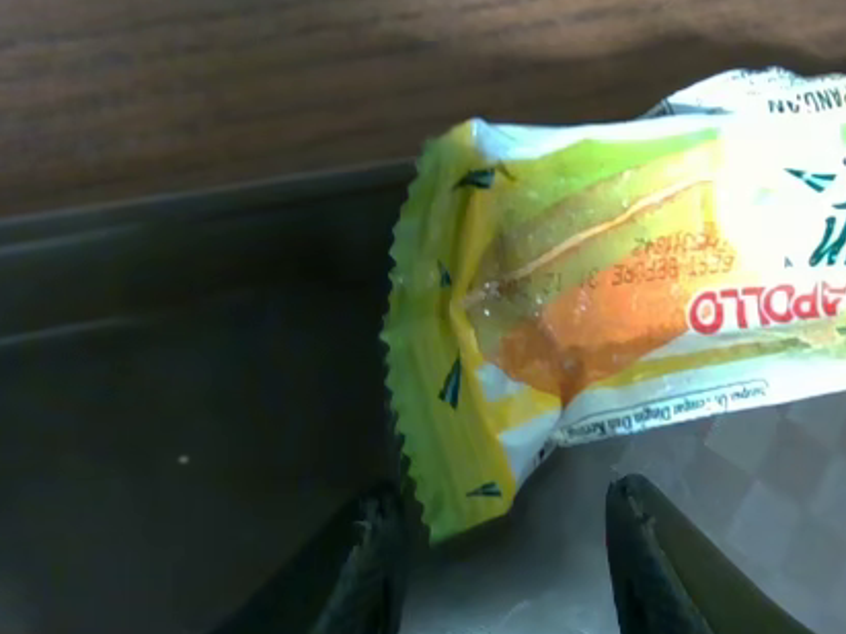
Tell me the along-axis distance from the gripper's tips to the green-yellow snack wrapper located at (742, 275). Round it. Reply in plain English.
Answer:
Looking down the gripper's axis, the fingertips are behind the green-yellow snack wrapper located at (742, 275) by 2 centimetres.
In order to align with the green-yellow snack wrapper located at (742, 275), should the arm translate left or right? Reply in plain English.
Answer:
Compared with the jaws, the green-yellow snack wrapper located at (742, 275) is off to the right.
